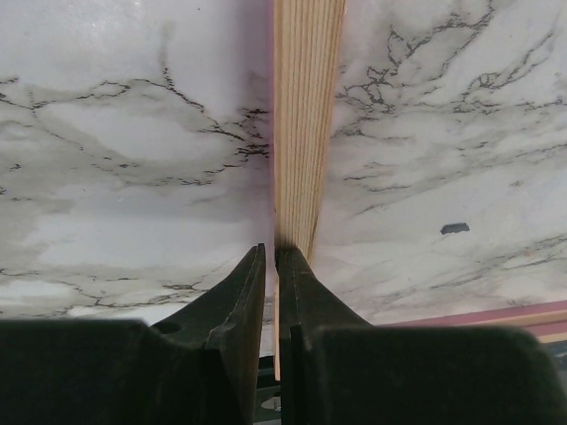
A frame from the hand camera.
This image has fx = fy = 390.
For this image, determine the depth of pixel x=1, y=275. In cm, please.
17 centimeters
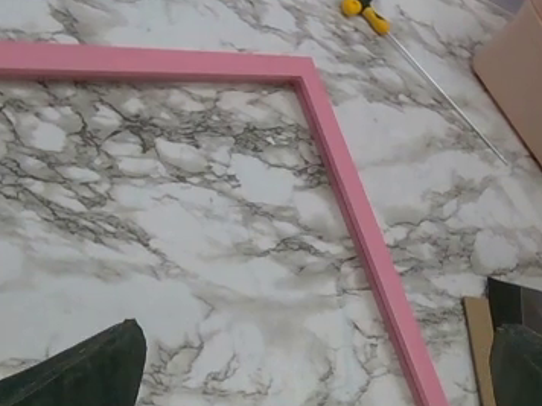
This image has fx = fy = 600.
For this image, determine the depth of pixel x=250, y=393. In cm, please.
40 centimeters
